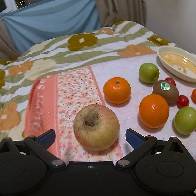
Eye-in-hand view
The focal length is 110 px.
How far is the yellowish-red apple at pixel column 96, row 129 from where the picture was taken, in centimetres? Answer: 14.8 centimetres
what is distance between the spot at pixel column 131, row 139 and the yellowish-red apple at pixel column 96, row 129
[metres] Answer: 0.048 metres
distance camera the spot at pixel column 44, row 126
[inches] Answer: 8.6 inches
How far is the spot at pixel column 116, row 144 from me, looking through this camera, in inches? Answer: 7.2 inches
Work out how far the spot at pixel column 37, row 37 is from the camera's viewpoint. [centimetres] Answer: 114.2 centimetres
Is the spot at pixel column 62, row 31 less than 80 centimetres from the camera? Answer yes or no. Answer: no
